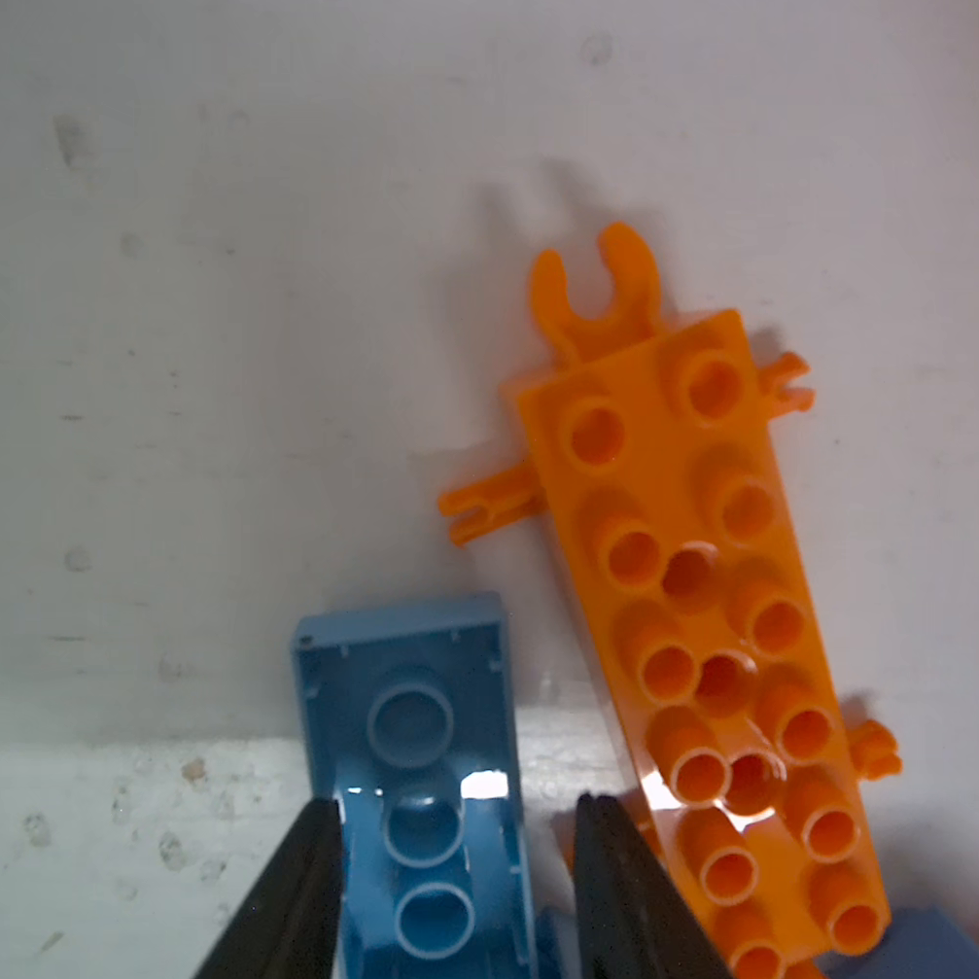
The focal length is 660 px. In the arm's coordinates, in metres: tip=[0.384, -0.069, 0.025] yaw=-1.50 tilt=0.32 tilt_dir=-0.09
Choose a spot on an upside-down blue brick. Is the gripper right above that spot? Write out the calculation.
Upside-down blue brick: pixel (417, 695)
Going straight down, the gripper lands at: (457, 810)
Offset right in the picture ≈ -0.006 m
Offset up in the picture ≈ 0.017 m
Picture right, in the arm's axes = (cos(yaw), sin(yaw)) = (cos(-1.50), sin(-1.50)) = (0.071, -0.997)
Picture up, in the arm's axes = (-sin(yaw), cos(yaw)) = (0.997, 0.071)
Move = offset right × picture right + offset up × picture up = -0.006 × (0.071, -0.997) + 0.017 × (0.997, 0.071) = (0.017, 0.007) m
Target = tip + move = (0.384, -0.069) + (0.017, 0.007) = (0.401, -0.062) m
Length of the move = √(0.017² + 0.007²) = 0.018 m
Lined up (within 0.02 m)? 0.018 < 0.02, so yes
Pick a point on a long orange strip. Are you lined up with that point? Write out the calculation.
Long orange strip: pixel (704, 614)
Going straight down, the gripper lands at: (457, 810)
Offset right in the picture ≈ 0.036 m
Offset up in the picture ≈ 0.030 m
Picture right, in the arm's axes = (cos(yaw), sin(yaw)) = (cos(-1.50), sin(-1.50)) = (0.071, -0.997)
Picture up, in the arm's axes = (-sin(yaw), cos(yaw)) = (0.997, 0.071)
Move = offset right × picture right + offset up × picture up = 0.036 × (0.071, -0.997) + 0.030 × (0.997, 0.071) = (0.032, -0.034) m
Target = tip + move = (0.384, -0.069) + (0.032, -0.034) = (0.416, -0.103) m
Length of the move = √(0.032² + (-0.034)²) = 0.047 m
Lined up (within 0.02 m)? 0.047 ≥ 0.02, so no
